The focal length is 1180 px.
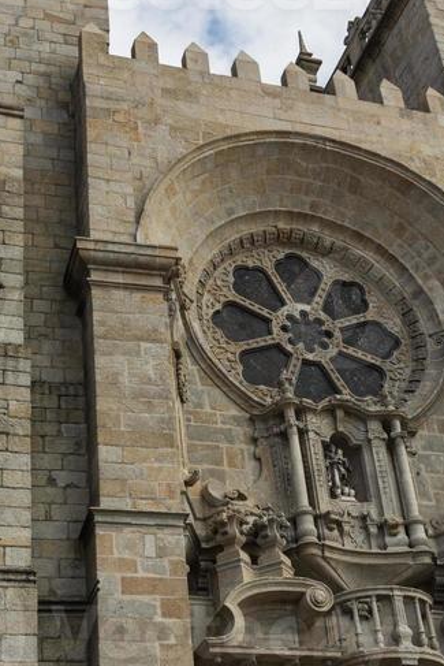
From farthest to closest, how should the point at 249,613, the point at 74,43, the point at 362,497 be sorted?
the point at 74,43, the point at 362,497, the point at 249,613

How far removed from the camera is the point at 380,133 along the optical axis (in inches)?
594

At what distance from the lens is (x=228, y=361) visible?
1317 centimetres

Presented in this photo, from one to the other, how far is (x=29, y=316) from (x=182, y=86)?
13.1ft

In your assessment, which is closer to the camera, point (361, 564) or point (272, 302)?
point (361, 564)

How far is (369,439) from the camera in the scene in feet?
42.1

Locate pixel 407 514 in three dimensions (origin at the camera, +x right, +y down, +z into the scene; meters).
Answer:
(1.94, 1.90, 12.31)

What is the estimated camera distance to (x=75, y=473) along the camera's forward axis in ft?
36.1

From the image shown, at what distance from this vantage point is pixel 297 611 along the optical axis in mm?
10585

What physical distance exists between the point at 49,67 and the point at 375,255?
15.5 feet

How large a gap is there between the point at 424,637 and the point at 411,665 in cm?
35

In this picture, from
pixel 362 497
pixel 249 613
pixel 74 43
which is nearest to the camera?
pixel 249 613

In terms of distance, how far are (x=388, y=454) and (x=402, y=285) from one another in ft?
8.93

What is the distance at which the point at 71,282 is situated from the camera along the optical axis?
40.0ft

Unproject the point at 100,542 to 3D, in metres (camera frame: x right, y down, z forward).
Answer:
(-1.03, 1.78, 10.03)

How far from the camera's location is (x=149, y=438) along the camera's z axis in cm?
1083

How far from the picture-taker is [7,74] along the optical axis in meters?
14.4

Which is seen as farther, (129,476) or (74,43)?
(74,43)

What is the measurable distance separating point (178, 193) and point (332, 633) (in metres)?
5.45

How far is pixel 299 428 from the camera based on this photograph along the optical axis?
1252 centimetres

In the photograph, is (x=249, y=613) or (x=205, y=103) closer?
(x=249, y=613)

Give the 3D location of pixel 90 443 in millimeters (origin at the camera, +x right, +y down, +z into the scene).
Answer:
(-1227, 1035, 11019)

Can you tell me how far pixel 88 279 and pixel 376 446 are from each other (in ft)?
11.9
